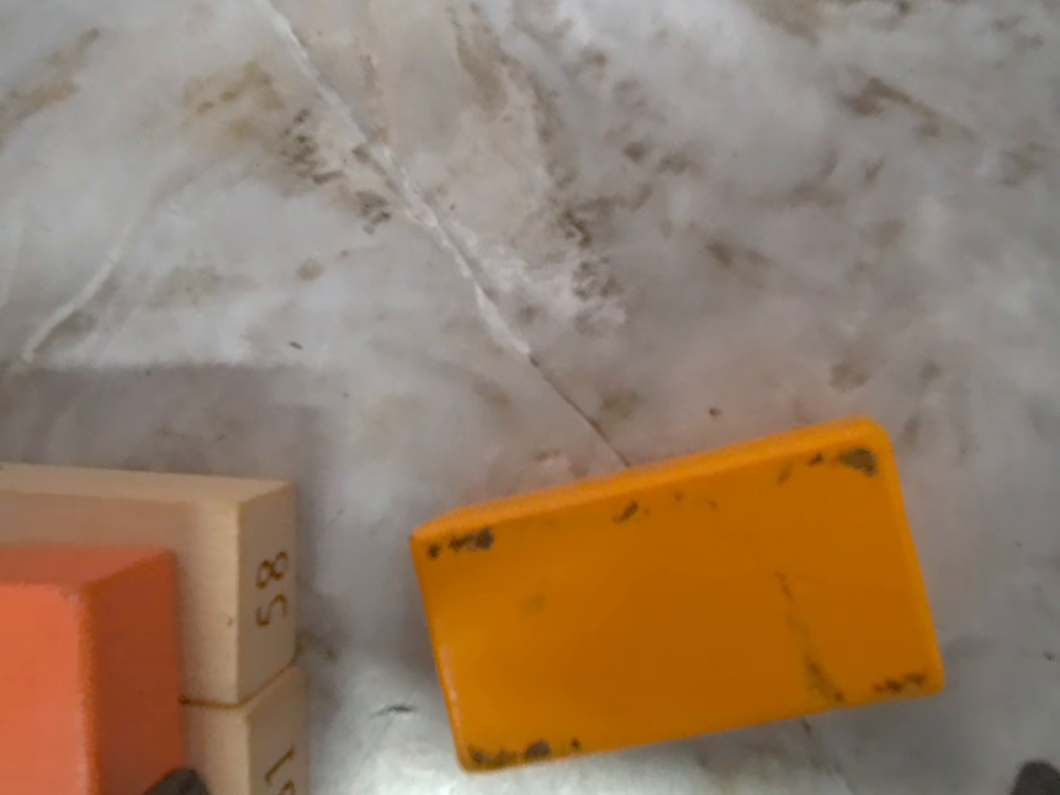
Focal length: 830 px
What's the real length of the orange block @ (698, 594), longest dimension, in cm? Answer in a sentence.
The estimate for the length of the orange block @ (698, 594) is 5.7 centimeters.
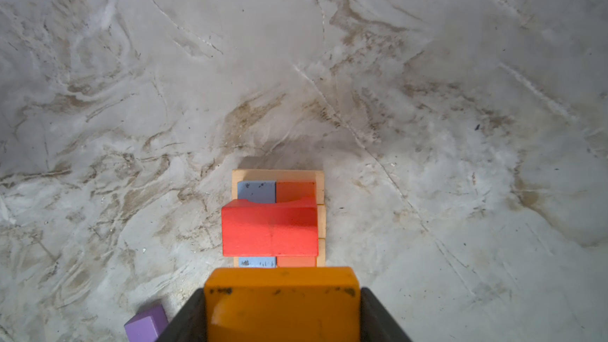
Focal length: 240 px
What's the real length of the red block @ (263, 230), longest dimension, in cm? Answer in a sentence.
The estimate for the length of the red block @ (263, 230) is 5.7 centimeters.
